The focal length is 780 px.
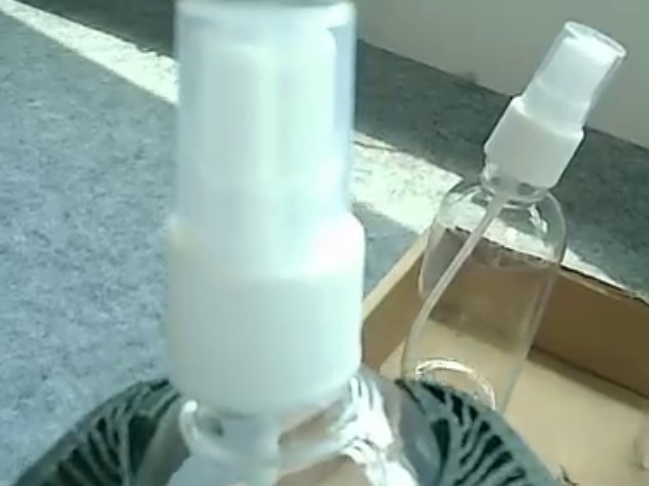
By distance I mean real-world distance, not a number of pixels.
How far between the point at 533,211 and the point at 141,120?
0.27m

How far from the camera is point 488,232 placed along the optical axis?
236 mm

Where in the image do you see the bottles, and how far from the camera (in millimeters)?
(507, 220), 231 millimeters

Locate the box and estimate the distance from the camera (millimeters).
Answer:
(603, 324), 298 millimeters

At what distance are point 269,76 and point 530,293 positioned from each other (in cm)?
17.8

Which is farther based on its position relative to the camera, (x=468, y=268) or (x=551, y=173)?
(x=468, y=268)

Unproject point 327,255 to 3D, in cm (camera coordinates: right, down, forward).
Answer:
(0.0, 0.1, 9.2)

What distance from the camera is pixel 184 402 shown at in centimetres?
10.5

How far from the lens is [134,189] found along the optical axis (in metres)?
0.38

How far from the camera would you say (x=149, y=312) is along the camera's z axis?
31.7cm

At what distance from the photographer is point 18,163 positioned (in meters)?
0.39

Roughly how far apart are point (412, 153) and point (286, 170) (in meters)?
0.36

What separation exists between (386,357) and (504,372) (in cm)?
4.7

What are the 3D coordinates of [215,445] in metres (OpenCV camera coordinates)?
(-0.014, 0.026, 0.100)

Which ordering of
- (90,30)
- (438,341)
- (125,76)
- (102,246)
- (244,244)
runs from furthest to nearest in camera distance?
(90,30) > (125,76) > (102,246) > (438,341) > (244,244)

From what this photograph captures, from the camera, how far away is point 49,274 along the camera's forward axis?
1.080 feet

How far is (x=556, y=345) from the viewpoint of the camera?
0.31m

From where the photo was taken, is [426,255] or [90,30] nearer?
[426,255]

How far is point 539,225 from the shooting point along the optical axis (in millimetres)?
231
